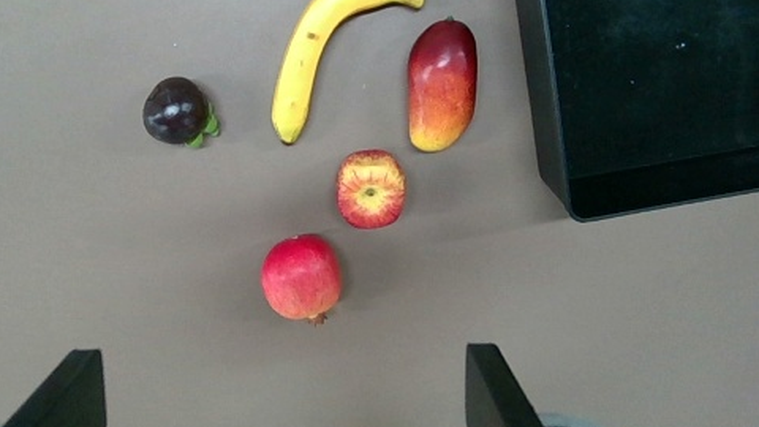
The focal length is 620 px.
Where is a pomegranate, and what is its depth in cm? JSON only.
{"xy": [302, 277], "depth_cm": 55.7}
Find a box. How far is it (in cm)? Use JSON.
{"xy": [687, 51], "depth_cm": 58.8}
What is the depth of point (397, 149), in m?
0.61
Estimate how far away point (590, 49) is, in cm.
58.9
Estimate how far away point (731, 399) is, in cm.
64.0
